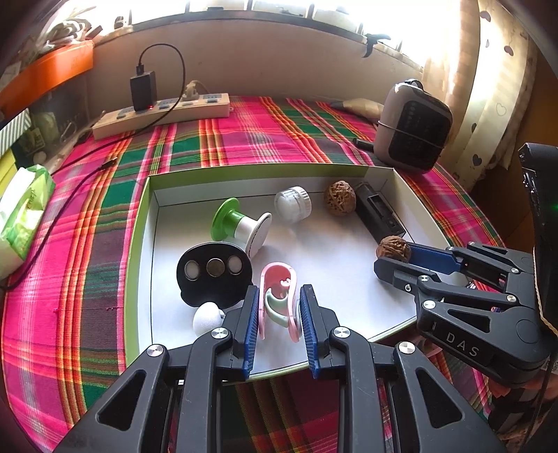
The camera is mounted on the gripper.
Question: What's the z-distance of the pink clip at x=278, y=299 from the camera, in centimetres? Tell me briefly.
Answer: The pink clip at x=278, y=299 has a depth from the camera of 11.7 cm.

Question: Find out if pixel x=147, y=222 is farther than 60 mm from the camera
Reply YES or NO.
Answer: YES.

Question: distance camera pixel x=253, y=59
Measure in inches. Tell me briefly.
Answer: Looking through the camera, pixel x=253, y=59 is about 14.0 in away.

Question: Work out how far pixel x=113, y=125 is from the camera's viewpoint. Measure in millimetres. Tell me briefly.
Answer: Pixel x=113, y=125 has a depth from the camera of 242 mm.

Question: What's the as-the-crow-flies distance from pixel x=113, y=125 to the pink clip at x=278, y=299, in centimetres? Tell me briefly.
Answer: distance from pixel x=113, y=125 to the pink clip at x=278, y=299 is roughly 37.3 cm

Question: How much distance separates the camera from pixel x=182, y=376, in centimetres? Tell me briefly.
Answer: In camera coordinates, pixel x=182, y=376 has a depth of 6.3 cm.

